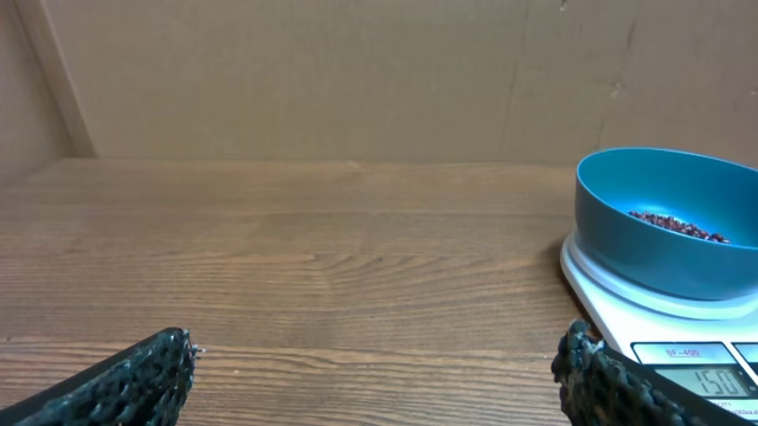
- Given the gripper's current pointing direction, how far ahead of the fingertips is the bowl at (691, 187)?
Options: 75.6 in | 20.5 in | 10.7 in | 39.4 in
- 10.7 in
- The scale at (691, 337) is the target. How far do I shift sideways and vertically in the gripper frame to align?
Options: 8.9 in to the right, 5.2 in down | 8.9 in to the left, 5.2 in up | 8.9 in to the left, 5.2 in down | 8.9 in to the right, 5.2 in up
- 8.9 in to the right, 5.2 in down
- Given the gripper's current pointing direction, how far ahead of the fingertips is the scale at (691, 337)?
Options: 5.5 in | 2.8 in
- 5.5 in
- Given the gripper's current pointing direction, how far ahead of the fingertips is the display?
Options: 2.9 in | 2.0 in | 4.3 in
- 4.3 in
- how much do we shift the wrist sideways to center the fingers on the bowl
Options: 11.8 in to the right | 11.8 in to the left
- 11.8 in to the right
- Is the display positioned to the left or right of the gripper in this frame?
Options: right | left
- right
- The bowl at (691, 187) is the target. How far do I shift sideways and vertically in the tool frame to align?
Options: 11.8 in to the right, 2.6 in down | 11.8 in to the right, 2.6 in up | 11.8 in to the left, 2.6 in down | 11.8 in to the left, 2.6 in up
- 11.8 in to the right, 2.6 in down
